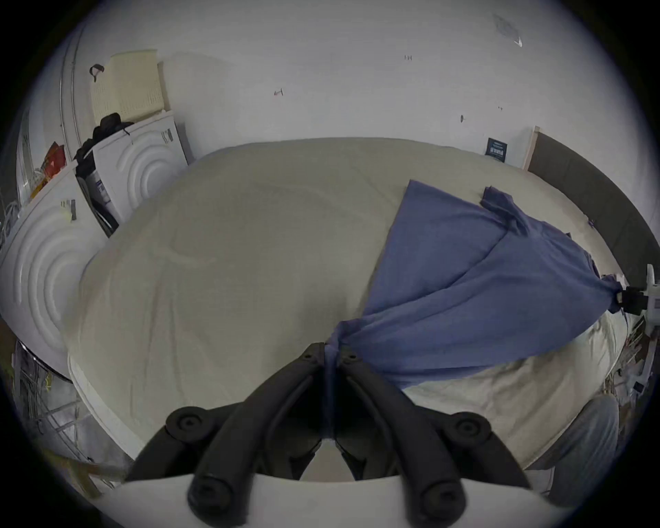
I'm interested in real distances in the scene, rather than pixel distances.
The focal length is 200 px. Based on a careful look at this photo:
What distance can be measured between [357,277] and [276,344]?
117 millimetres

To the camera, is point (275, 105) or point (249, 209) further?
point (275, 105)

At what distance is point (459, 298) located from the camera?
19.4 centimetres

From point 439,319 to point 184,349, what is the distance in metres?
0.285

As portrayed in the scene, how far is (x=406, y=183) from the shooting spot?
402mm

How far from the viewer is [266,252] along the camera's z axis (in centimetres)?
26.2

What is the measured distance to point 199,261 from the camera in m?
0.258

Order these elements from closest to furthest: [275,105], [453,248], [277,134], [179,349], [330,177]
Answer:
1. [179,349]
2. [453,248]
3. [330,177]
4. [275,105]
5. [277,134]

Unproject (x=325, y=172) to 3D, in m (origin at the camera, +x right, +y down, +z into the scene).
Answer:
(-0.012, -0.230, 0.451)

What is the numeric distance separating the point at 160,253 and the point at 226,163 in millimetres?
526

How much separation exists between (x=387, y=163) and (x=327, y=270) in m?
0.433

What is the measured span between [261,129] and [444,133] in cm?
98.5

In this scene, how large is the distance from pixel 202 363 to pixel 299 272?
0.156m

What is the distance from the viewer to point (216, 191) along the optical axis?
0.432m

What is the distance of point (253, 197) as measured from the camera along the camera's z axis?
0.382 meters

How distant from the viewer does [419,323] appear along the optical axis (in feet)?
0.590

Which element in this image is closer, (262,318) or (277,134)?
(262,318)

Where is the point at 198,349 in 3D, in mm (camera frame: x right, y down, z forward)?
(-144, 92, 168)

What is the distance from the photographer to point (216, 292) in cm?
21.8

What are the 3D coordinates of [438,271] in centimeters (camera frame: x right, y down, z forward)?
(13.8, 0.8, 22.4)

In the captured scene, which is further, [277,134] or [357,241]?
[277,134]

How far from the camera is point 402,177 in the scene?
425 millimetres

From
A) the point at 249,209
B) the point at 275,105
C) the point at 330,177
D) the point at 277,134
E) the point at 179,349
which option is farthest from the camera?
the point at 277,134
